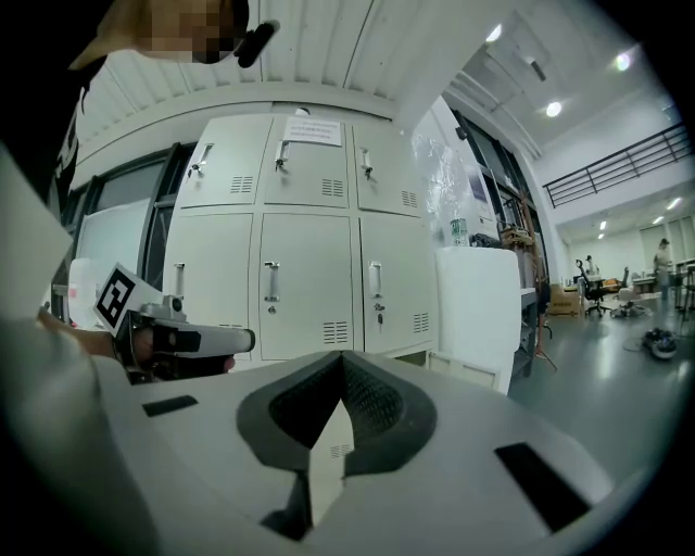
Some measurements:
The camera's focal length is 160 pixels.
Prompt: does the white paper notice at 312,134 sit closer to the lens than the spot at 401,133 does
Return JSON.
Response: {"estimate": true}

